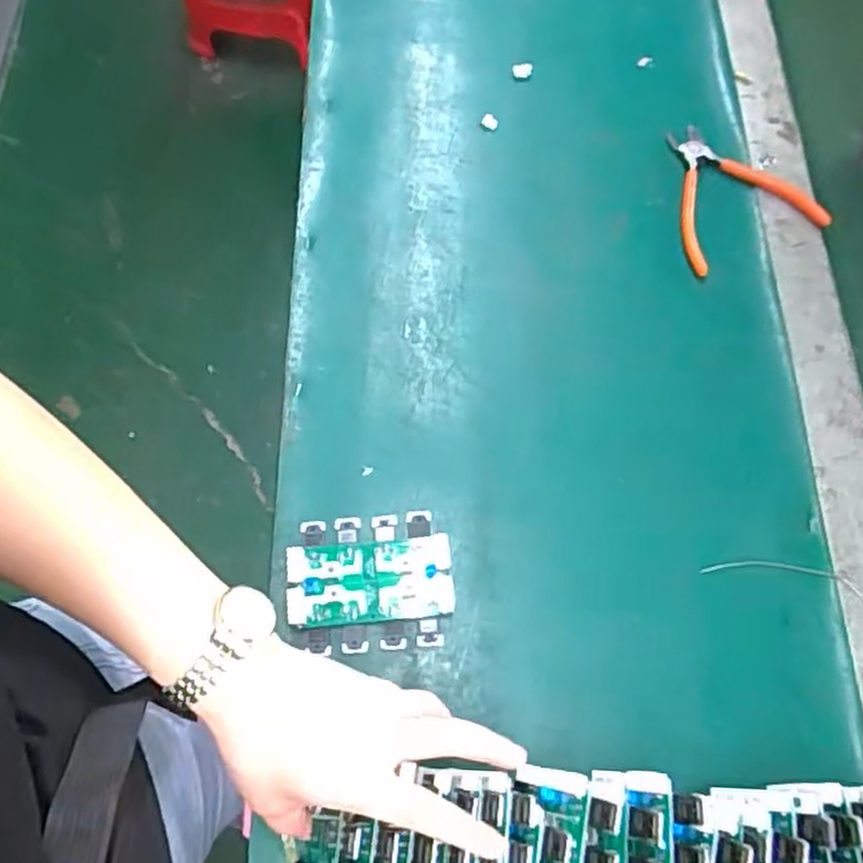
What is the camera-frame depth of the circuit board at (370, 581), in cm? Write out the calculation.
Edges: (285, 581), (454, 581)
Physical size parallel to the image plane ≈ 11.4 cm
Apparent size = 454 - 285 = 169 px
Focal length ≈ 760 px
Distance from the camera = focal length · physical size / apparent size = 760 · 11.4 / 169 = 51.3 cm
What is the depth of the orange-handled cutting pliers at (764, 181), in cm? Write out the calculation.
Edges: (691, 270), (829, 213)
Physical size parallel to the image plane ≈ 12.5 cm
Apparent size = √((829 - 691)² + (270 - 213)²) = 149 px
Distance from the camera = focal length · physical size / apparent size = 760 · 12.5 / 149 = 63.8 cm
